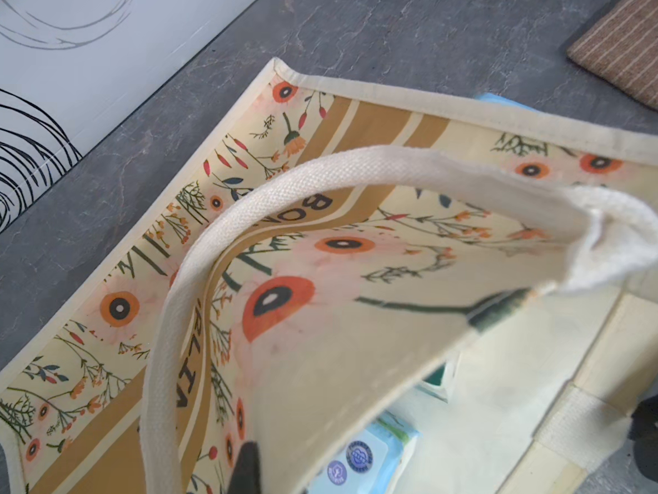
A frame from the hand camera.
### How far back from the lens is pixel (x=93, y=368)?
0.349 metres

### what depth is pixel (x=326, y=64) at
0.485 metres

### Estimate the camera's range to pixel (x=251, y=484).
0.075 metres

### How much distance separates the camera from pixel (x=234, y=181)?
0.400 metres

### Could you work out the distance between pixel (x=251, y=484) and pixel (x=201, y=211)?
0.354 metres

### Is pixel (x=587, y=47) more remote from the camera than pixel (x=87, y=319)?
yep

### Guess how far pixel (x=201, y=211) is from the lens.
0.395 metres

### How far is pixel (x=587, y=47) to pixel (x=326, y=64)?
0.281 metres

